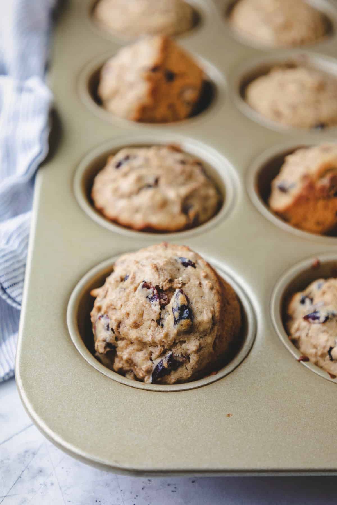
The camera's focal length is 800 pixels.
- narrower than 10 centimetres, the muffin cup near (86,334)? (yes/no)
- Yes.
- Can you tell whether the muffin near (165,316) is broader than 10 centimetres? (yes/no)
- No.
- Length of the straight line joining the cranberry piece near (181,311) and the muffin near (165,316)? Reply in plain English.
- The distance is about 0.7 centimetres.
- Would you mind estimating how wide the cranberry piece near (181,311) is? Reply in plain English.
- 0.7 centimetres or so.
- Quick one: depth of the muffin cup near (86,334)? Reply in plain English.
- The camera is 32.0 centimetres from the muffin cup near (86,334).
